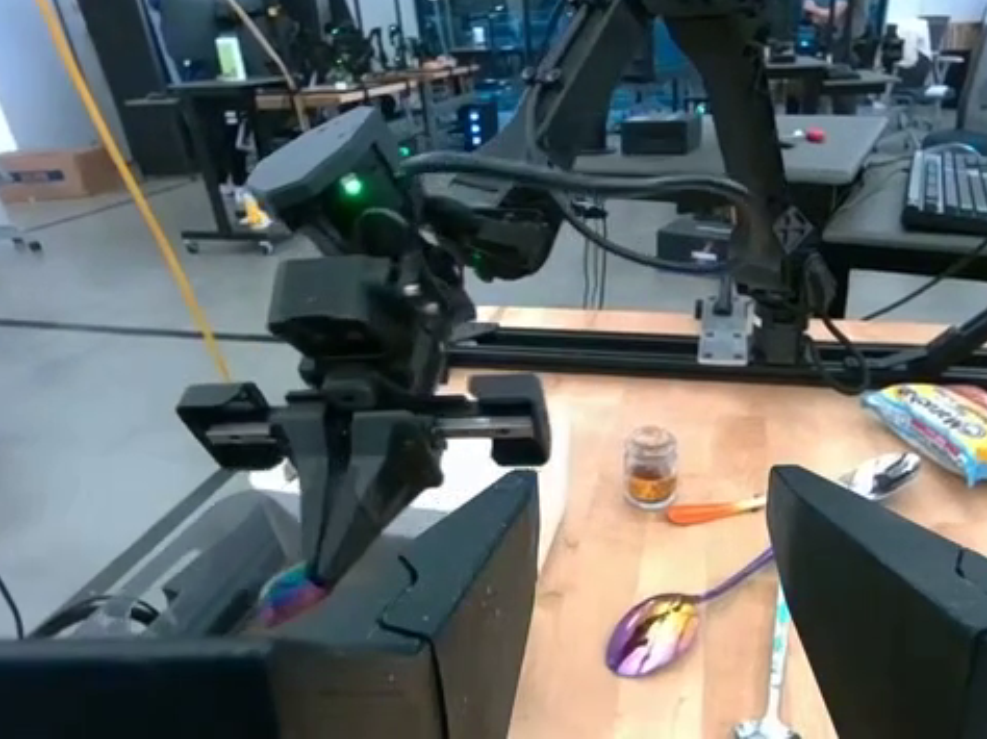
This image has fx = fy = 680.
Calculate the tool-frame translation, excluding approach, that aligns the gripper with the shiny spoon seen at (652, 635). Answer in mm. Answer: The in-plane displacement from the gripper axis to the shiny spoon seen at (652, 635) amounts to 29 millimetres to the right and 233 millimetres down.
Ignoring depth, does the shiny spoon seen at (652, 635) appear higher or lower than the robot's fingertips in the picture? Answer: In the picture, the shiny spoon seen at (652, 635) appears lower than the robot's fingertips.
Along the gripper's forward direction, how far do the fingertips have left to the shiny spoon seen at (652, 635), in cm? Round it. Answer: The shiny spoon seen at (652, 635): 23 centimetres.
